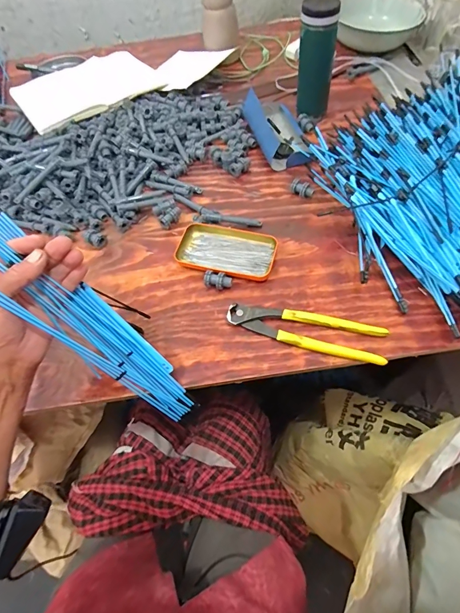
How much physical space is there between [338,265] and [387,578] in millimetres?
431

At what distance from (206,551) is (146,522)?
0.101m

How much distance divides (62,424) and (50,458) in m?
0.076

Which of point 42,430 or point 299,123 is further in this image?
point 42,430

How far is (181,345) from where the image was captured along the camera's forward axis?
471 millimetres

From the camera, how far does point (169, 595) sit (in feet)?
1.507

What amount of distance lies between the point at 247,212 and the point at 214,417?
37.2cm

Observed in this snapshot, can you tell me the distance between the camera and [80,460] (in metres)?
0.980

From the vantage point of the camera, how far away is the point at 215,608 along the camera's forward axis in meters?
0.460

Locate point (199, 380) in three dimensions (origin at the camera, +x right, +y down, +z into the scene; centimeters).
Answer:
(-3.8, 9.2, 44.8)

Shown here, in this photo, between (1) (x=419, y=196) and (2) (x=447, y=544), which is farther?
(2) (x=447, y=544)

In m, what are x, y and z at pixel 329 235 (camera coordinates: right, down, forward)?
(0.156, -0.112, 0.538)

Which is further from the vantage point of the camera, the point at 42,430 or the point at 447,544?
the point at 42,430

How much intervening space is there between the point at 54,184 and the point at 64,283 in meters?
0.327

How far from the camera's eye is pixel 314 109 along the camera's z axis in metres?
0.653

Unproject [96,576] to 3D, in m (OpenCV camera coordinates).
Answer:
(-0.186, 0.377, 0.521)

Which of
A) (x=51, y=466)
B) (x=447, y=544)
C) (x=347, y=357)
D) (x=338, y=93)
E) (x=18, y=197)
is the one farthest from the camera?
(x=51, y=466)

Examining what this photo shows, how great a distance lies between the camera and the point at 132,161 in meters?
0.631

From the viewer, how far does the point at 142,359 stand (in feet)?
1.393

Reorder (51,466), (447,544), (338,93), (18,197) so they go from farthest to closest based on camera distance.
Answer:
(51,466)
(338,93)
(18,197)
(447,544)

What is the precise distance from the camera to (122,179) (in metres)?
0.617

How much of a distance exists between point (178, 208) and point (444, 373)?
889 mm

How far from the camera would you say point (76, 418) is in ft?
2.673
